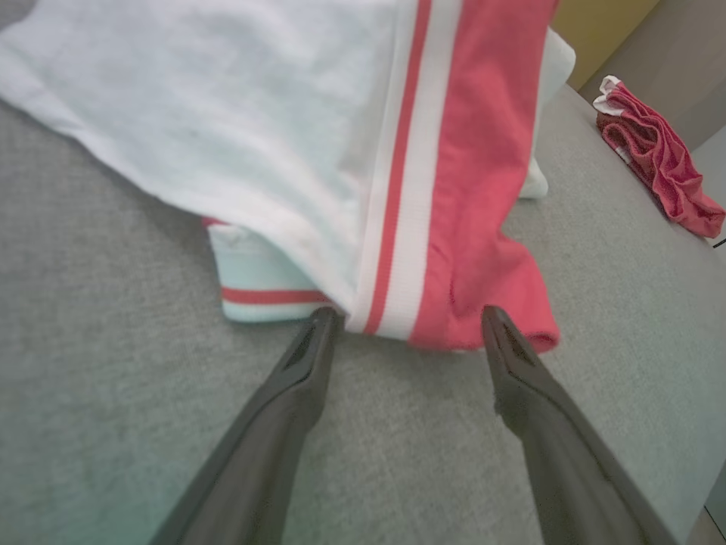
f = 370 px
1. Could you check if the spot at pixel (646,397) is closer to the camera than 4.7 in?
No.
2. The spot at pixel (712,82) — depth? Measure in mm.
568 mm.
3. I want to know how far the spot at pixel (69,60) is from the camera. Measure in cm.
10.6 cm.
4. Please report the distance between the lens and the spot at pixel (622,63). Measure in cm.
67.2 cm.
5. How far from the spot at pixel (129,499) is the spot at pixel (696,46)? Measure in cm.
91.4 cm.
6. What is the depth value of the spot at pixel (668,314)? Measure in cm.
20.8 cm.
